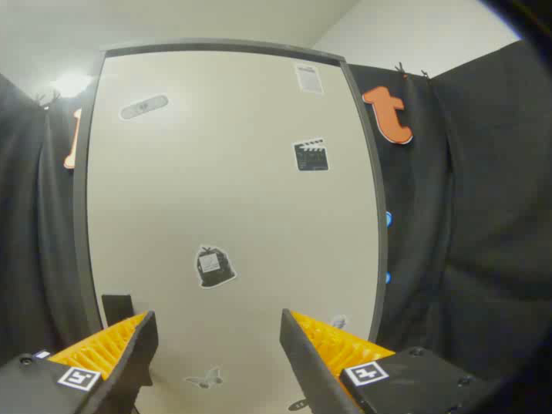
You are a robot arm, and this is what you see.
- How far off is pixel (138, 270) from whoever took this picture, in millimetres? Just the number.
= 216
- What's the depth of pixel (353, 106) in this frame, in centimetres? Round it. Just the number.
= 31
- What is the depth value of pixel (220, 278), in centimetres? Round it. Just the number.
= 24
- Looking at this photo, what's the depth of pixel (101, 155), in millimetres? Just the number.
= 215
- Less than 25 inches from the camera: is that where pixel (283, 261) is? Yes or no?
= yes
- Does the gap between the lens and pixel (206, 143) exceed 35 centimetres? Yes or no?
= no
